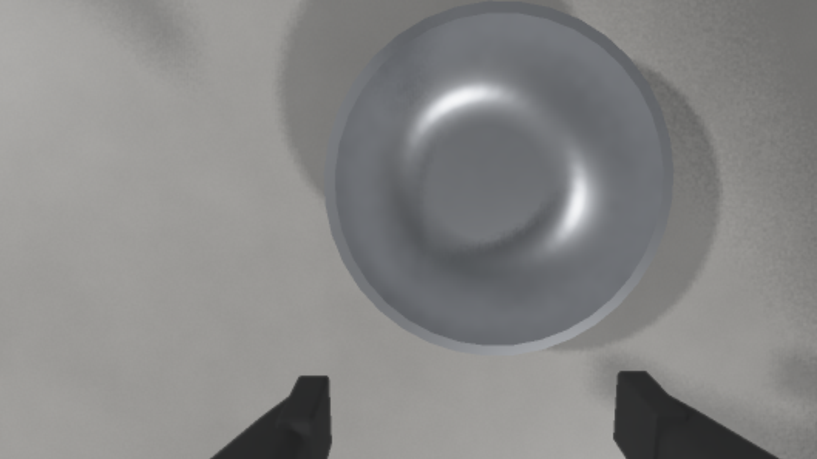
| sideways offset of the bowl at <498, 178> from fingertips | right 16 mm |
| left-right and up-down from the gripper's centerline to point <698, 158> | right 84 mm, then up 42 mm |
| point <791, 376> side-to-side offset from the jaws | right 124 mm |
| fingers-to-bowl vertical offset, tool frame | up 36 mm |
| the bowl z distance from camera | 189 mm |
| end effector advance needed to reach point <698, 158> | 95 mm |
